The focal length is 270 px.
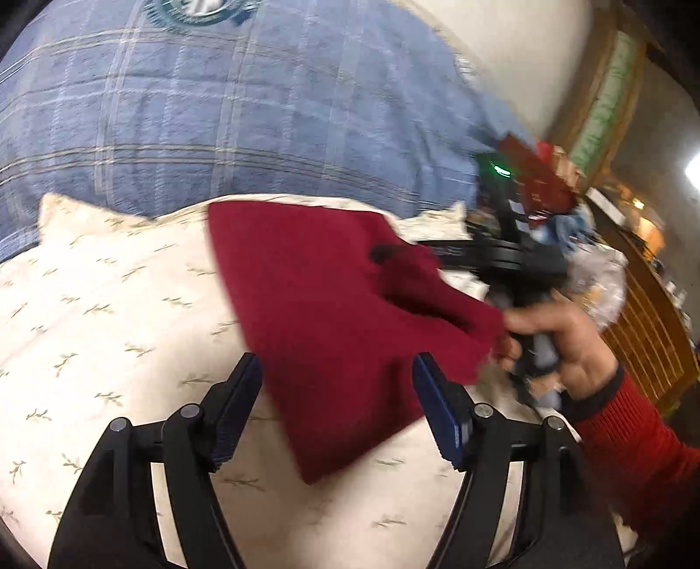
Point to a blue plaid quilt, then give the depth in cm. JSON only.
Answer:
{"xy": [218, 109], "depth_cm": 24.4}

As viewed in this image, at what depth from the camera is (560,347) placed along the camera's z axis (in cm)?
15.2

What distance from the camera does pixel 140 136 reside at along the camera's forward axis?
0.202 metres

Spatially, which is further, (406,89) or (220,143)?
(406,89)

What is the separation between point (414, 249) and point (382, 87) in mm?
330

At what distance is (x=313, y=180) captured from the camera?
358 mm

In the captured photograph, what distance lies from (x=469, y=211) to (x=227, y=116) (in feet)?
1.918

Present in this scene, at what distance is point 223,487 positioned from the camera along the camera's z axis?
0.114 meters

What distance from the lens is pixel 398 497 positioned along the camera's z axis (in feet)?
0.460

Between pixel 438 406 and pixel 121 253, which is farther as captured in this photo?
pixel 121 253

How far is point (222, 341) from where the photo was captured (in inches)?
7.29

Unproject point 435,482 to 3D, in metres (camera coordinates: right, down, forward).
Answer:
(0.074, 0.149, 0.155)

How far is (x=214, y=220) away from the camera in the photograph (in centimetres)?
24.3

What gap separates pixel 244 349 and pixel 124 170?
0.242 m

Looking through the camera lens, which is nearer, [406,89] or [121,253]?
[121,253]

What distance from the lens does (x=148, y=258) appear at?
208 mm

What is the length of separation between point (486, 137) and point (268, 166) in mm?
570

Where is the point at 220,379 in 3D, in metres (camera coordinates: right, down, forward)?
(-0.080, 0.063, 0.164)

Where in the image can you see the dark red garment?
(332, 315)
